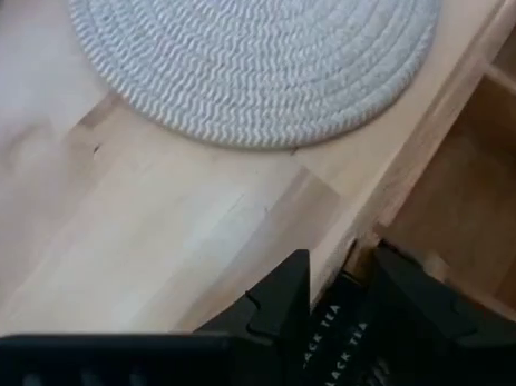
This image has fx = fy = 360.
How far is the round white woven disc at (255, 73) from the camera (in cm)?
17.7
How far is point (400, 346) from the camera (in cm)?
8.1
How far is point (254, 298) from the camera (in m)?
0.07
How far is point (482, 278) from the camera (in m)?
0.17
